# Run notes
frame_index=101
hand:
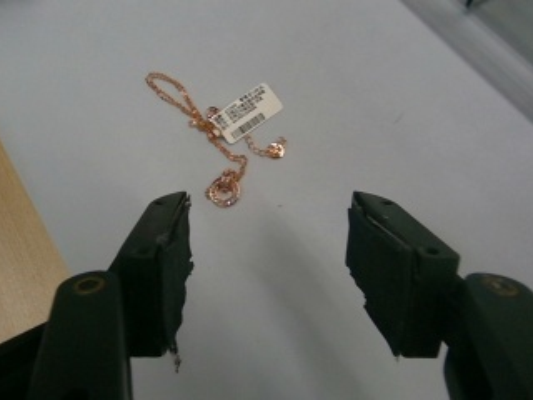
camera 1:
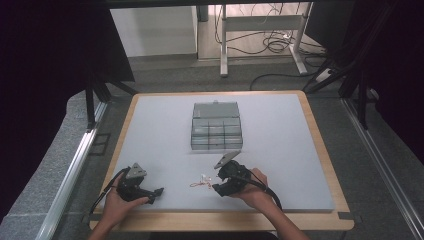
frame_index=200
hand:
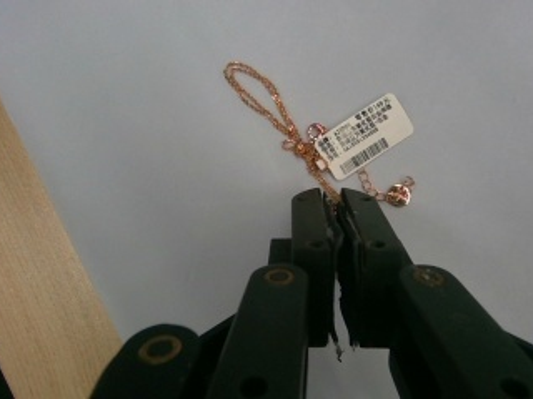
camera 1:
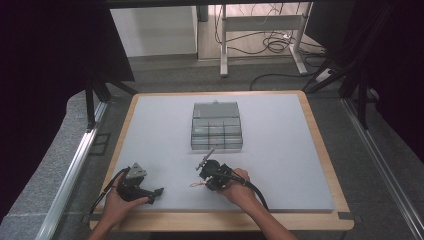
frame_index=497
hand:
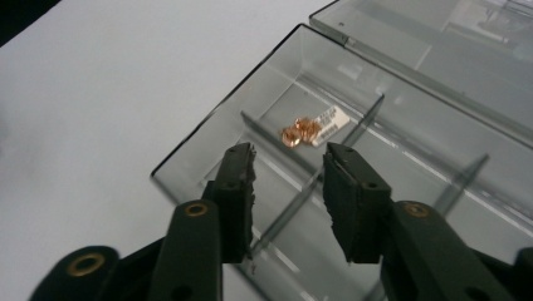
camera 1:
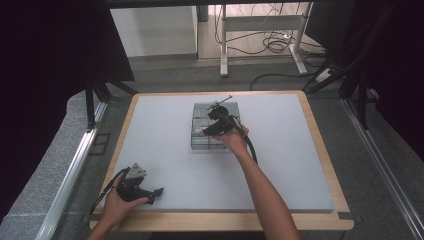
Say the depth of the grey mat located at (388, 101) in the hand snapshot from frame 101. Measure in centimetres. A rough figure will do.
17
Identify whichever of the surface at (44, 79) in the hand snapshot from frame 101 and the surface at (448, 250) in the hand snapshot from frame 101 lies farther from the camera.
surface at (44, 79) in the hand snapshot from frame 101
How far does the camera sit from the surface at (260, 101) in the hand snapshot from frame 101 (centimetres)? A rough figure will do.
16
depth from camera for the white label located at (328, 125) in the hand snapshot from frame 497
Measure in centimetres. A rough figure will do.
18
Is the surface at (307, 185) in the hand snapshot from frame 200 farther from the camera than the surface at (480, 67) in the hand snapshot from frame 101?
no
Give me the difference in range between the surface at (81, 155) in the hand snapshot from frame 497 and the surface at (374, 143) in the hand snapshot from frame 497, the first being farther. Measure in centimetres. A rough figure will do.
4
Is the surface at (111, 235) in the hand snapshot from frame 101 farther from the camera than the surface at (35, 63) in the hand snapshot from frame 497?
no
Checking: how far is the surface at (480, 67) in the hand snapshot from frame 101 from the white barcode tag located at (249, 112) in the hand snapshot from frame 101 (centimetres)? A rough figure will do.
11
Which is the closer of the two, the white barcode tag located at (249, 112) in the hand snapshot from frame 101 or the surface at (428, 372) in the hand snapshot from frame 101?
surface at (428, 372) in the hand snapshot from frame 101
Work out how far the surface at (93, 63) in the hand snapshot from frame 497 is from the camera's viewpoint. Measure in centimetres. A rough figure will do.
24
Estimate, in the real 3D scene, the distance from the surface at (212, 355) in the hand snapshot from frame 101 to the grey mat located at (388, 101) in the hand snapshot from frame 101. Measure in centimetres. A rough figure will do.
13
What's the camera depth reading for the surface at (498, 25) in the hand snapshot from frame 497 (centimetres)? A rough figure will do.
19
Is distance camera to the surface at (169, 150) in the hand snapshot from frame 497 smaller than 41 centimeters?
yes
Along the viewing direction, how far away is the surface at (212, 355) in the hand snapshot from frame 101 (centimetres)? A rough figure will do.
14
